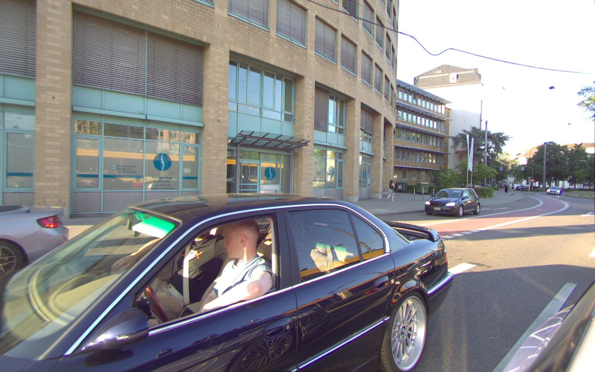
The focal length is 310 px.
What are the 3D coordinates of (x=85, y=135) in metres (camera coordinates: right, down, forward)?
(-7.36, -1.58, 10.86)

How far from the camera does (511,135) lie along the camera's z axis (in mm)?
52503

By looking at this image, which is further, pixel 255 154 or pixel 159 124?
pixel 255 154

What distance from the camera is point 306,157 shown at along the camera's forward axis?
16728 mm

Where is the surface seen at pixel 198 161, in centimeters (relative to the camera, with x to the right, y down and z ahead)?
(-411, -88, 1334)

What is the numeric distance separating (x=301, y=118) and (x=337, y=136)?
450 cm

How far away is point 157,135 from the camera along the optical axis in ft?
49.2

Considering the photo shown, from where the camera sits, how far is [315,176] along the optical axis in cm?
1857

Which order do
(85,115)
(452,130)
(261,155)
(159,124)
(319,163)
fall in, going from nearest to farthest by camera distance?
(85,115) → (159,124) → (261,155) → (319,163) → (452,130)

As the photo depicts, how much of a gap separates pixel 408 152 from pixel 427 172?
7405 millimetres

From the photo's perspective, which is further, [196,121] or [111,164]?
[196,121]

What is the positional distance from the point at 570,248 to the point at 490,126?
4979 centimetres

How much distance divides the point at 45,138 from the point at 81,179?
70.1 inches

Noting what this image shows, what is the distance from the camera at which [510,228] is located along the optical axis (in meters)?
11.0

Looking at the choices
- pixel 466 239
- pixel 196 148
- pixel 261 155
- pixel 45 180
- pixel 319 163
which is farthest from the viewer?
pixel 319 163

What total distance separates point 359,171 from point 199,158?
1182 centimetres

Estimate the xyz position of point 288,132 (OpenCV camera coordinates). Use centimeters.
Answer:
(-27, -263, 1675)

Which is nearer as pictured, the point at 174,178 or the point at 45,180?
the point at 45,180

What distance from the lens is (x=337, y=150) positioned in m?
20.5

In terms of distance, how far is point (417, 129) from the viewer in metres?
51.3

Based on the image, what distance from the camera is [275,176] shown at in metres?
16.3

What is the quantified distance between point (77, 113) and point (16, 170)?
2.54 meters

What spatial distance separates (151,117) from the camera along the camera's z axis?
11.8 metres
